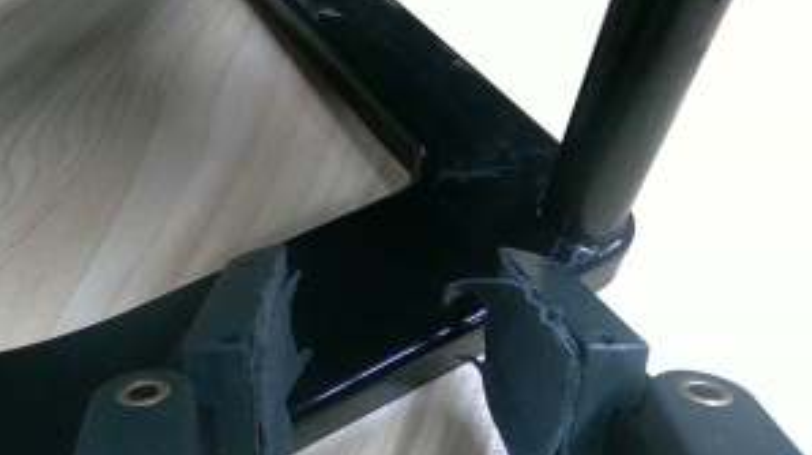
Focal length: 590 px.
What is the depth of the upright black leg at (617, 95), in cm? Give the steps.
Real size ~ 1.5 cm
Edges: (583, 79), (671, 122)
Apparent size = sqrt((671 - 583)**2 + (122 - 79)**2) = 98 px
Depth = focal length * real size / apparent size = 590 * 1.5 / 98 = 9.0 cm
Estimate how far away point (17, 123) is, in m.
0.171
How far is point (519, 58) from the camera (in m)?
0.175
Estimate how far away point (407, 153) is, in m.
0.146
